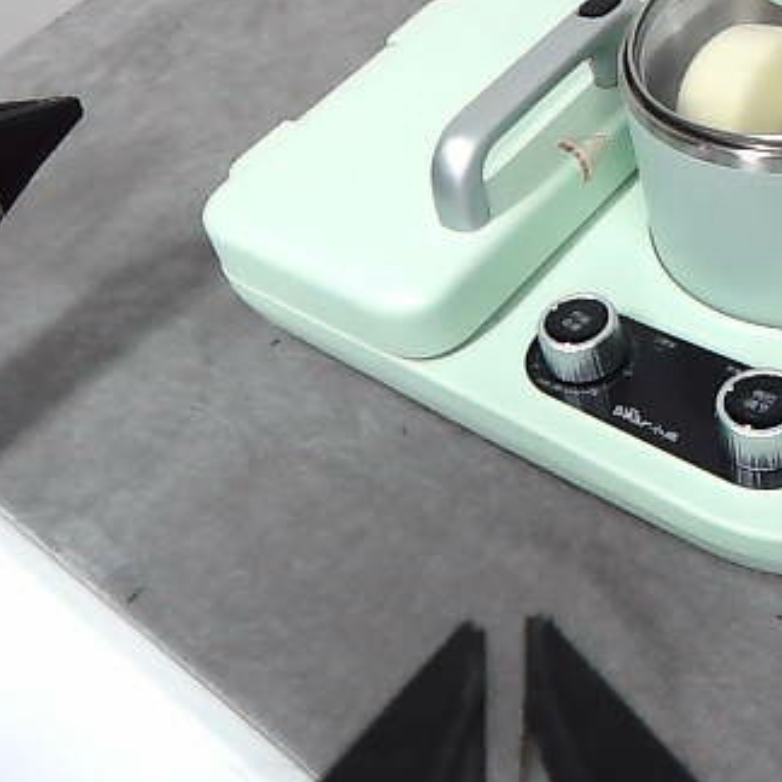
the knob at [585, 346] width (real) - 3.3 cm
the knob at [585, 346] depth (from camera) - 42.7 cm
